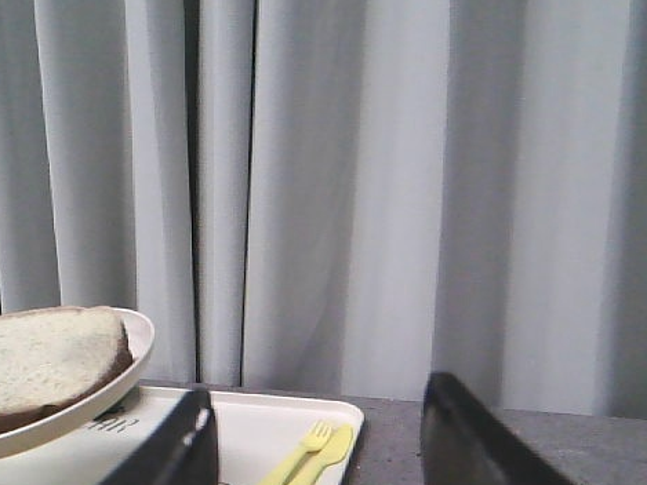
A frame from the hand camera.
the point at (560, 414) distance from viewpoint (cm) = 71.0
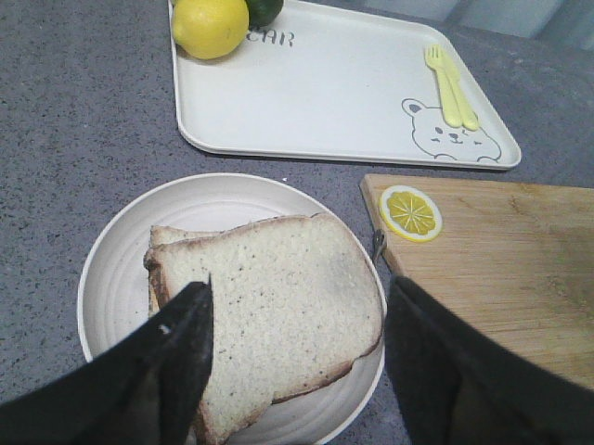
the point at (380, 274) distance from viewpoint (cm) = 36.2
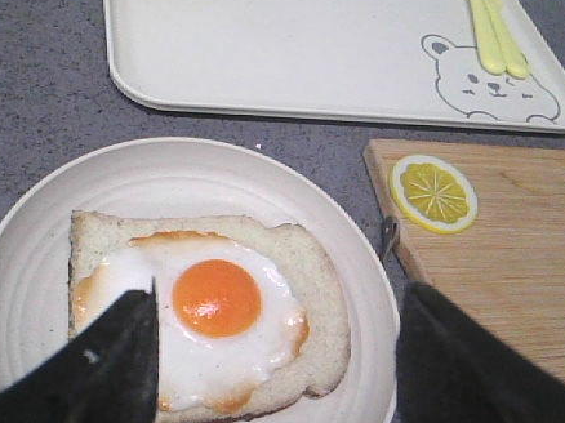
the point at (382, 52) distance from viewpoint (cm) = 48.7
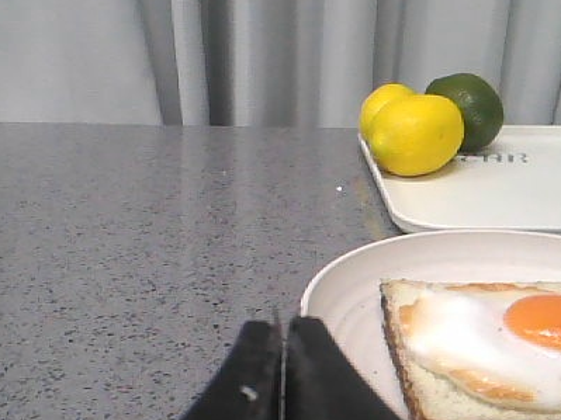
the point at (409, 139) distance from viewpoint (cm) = 50.9
